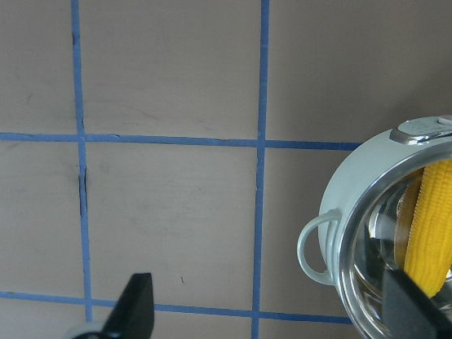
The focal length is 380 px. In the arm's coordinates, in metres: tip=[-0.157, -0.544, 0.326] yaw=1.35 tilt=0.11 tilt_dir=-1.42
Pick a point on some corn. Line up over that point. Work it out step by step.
Corn: pixel (449, 180)
Where the gripper would land: (271, 152)
Offset right in the picture ≈ 0.180 m
Offset up in the picture ≈ -0.011 m
Picture right, in the arm's axes = (cos(yaw), sin(yaw)) = (cos(1.35), sin(1.35)) = (0.219, 0.976)
Picture up, in the arm's axes = (-sin(yaw), cos(yaw)) = (-0.976, 0.219)
Move = offset right × picture right + offset up × picture up = 0.180 × (0.219, 0.976) + (-0.011) × (-0.976, 0.219) = (0.050, 0.173) m
Target = tip + move = (-0.157, -0.544) + (0.050, 0.173) = (-0.107, -0.371) m
Length of the move = √(0.050² + 0.173²) = 0.180 m
Already lined up (within 0.02 m)? 0.180 ≥ 0.02, so no
